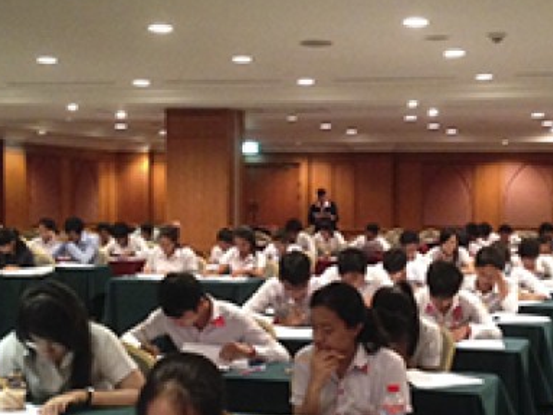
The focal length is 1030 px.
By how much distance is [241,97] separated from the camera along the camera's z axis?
43.0 feet

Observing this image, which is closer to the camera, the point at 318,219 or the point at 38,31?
the point at 38,31

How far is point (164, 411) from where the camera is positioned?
7.63ft

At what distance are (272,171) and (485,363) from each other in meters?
19.2

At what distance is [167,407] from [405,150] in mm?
21379

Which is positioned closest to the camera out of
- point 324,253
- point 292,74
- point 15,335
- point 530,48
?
point 15,335

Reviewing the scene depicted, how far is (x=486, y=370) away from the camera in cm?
551

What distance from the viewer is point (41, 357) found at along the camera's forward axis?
4.09 m

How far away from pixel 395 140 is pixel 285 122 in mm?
5246

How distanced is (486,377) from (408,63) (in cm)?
640

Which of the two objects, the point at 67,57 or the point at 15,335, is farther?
the point at 67,57

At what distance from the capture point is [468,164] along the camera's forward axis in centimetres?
2328

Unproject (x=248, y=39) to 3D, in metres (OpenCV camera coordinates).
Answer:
(-0.25, -1.52, 9.45)

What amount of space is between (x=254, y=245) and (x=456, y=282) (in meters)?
5.84

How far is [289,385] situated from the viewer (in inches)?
185

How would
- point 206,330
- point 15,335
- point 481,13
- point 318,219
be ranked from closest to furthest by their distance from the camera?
point 15,335
point 206,330
point 481,13
point 318,219

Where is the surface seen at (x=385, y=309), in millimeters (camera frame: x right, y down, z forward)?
(493, 464, 4634)

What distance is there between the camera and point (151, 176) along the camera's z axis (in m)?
25.7

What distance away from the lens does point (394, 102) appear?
13121mm

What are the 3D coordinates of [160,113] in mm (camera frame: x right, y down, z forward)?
(-1779, -1439, 16067)

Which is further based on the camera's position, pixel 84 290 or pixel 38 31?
pixel 84 290

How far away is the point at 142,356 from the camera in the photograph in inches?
172

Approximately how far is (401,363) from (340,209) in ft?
66.2
